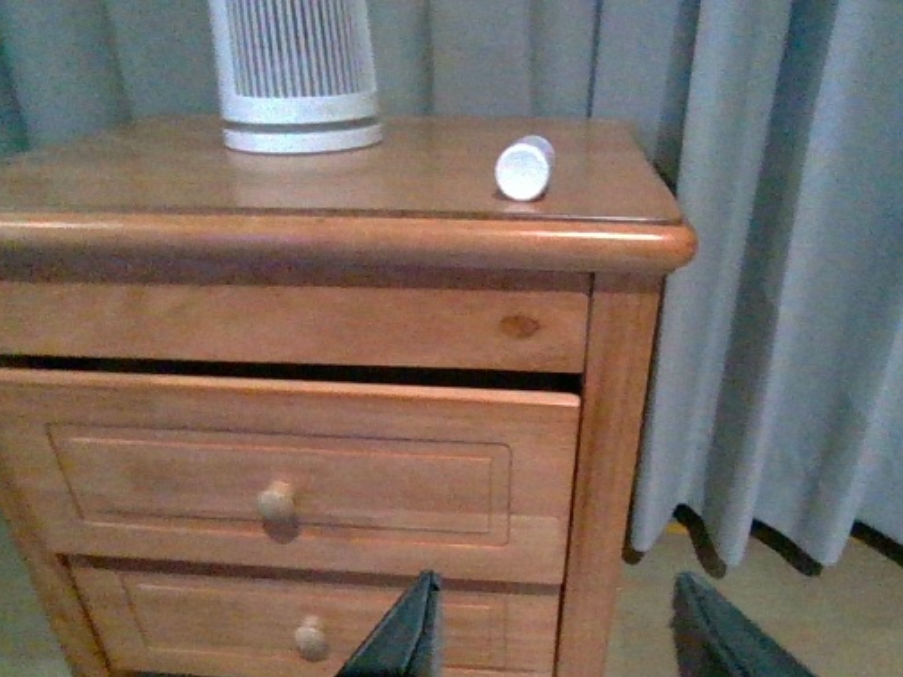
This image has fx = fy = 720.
From the image, estimate how long the drawer located at column 380, row 479 really is. Roughly is fine.
=> Roughly 40cm.
